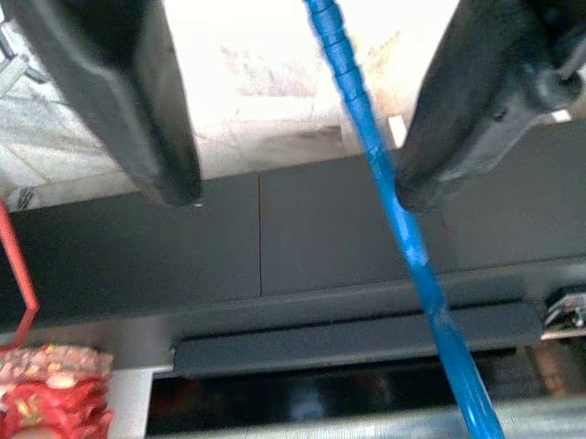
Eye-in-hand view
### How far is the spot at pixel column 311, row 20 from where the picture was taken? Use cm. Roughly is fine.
About 11cm.

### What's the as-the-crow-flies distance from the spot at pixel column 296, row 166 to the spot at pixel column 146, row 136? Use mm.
Around 808mm.

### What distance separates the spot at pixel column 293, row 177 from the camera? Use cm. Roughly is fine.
About 84cm from the camera.

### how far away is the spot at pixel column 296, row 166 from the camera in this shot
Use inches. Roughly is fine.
Its depth is about 34in.

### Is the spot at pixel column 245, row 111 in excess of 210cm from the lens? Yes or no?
No

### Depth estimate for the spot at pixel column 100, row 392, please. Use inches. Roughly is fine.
Close to 36in.

